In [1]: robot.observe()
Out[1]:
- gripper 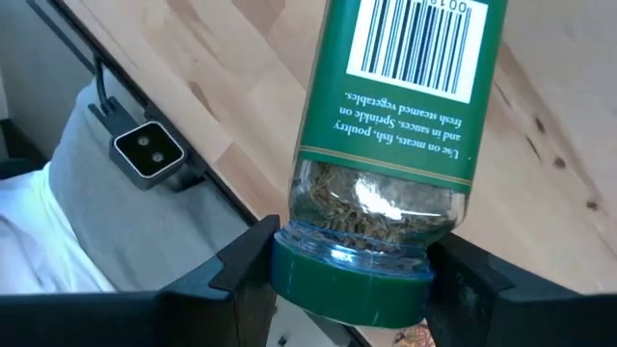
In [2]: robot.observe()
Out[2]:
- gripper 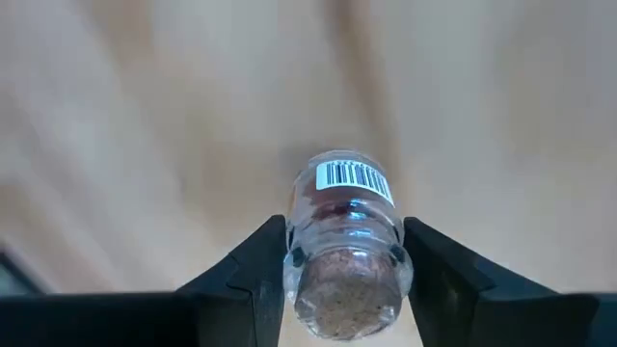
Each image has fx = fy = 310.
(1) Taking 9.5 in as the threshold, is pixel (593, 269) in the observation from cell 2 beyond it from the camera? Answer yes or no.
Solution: no
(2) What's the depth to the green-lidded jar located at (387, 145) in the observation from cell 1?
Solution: The depth is 2.8 in.
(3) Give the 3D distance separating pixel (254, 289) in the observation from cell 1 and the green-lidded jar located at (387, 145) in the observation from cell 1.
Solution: That's roughly 1.8 in.
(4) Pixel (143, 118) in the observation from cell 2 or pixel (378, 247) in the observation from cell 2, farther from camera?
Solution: Pixel (143, 118) in the observation from cell 2 lies farther out.
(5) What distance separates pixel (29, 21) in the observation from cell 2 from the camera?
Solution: That's 4.1 in.
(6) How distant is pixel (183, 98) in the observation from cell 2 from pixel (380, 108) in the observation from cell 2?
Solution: Somewhere around 2.7 in.
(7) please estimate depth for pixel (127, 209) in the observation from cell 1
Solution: About 22.4 in.
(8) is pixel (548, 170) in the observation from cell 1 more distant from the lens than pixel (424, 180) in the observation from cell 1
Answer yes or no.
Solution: yes
